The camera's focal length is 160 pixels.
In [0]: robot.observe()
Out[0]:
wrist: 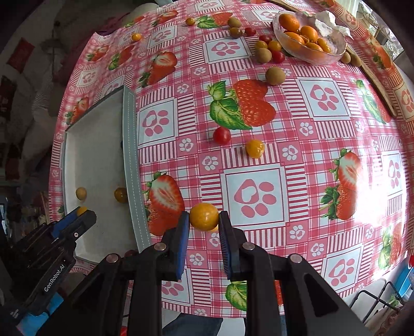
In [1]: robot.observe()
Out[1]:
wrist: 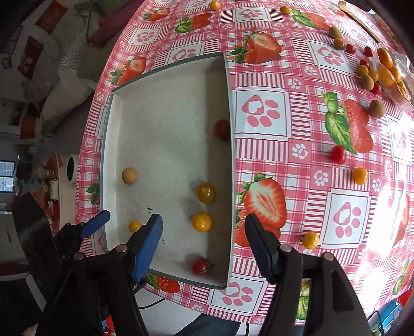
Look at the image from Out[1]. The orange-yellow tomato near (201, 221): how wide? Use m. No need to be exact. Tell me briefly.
Around 0.02 meters, I'd say.
